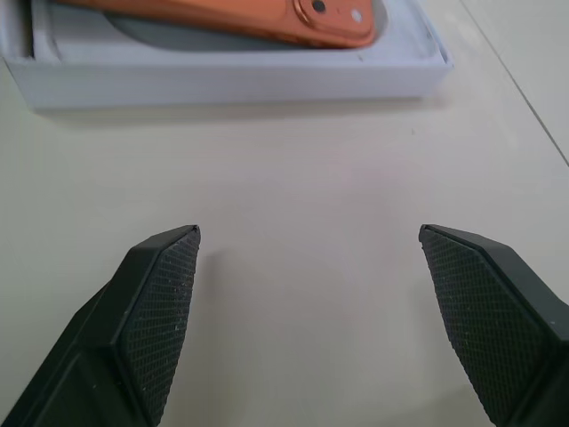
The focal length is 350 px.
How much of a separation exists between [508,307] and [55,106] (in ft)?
0.501

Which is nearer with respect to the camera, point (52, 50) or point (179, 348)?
point (179, 348)

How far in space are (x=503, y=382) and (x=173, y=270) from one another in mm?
69

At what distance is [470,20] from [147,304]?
0.292m

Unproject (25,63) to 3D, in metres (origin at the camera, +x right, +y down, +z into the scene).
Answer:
(-0.079, -0.046, 0.107)

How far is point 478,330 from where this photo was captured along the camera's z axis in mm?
72

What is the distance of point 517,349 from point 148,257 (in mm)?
71

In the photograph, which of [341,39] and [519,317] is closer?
[519,317]

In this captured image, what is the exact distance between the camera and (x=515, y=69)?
9.36 inches

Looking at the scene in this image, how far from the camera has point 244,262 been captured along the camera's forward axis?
11.7 centimetres

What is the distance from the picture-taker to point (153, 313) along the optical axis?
66mm

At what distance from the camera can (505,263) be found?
6.9 cm

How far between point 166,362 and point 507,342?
0.217ft

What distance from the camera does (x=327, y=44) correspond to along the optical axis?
6.14 inches

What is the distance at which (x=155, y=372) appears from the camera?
0.066 m

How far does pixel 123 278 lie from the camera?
6.5cm

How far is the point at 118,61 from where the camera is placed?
118mm

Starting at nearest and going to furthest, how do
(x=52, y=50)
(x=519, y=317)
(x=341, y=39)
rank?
(x=519, y=317) → (x=52, y=50) → (x=341, y=39)

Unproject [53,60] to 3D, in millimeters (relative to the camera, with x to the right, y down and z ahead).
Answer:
(-72, -49, 111)

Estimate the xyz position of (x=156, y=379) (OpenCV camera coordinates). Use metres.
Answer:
(-0.024, 0.032, 0.067)

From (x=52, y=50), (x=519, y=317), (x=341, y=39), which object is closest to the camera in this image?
(x=519, y=317)

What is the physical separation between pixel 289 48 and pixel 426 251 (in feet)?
0.344

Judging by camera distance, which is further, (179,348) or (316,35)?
(316,35)
